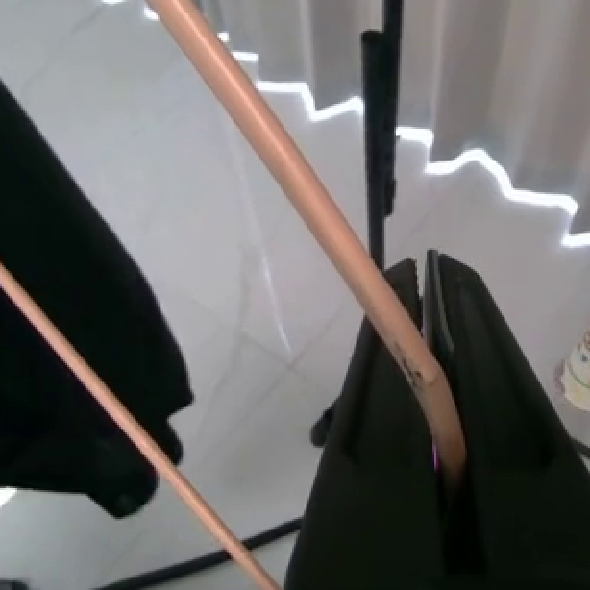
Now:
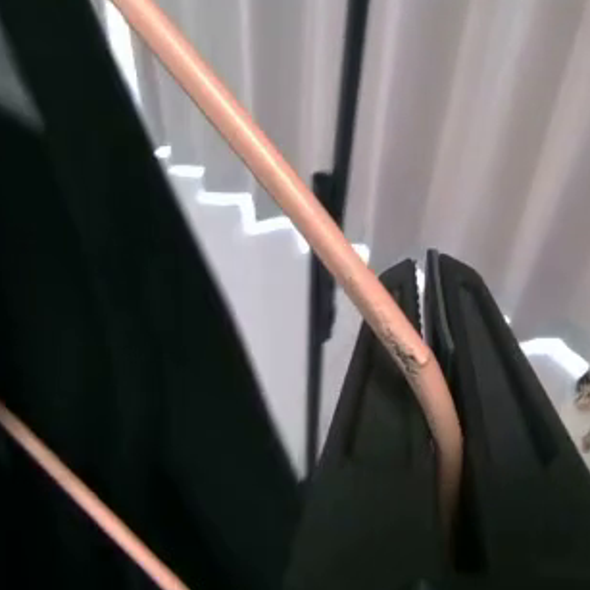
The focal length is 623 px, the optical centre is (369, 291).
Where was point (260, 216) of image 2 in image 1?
[318, 104]
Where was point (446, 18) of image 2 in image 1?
out of view
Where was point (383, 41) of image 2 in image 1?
out of view
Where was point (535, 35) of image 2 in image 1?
out of view
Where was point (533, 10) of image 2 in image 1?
out of view
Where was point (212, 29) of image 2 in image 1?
out of view
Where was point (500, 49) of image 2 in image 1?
out of view
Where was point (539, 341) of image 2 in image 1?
out of view
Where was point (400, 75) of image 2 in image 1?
out of view
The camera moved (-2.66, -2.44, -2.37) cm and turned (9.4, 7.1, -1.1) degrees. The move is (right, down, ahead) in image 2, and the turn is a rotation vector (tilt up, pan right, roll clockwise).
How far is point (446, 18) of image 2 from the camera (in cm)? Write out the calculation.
Same point in image 1: out of view, so can't triangulate
Depth by eye ~ 115.2 cm
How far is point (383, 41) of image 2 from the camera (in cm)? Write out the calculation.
Same point in image 1: out of view, so can't triangulate
Depth by eye ~ 125.0 cm
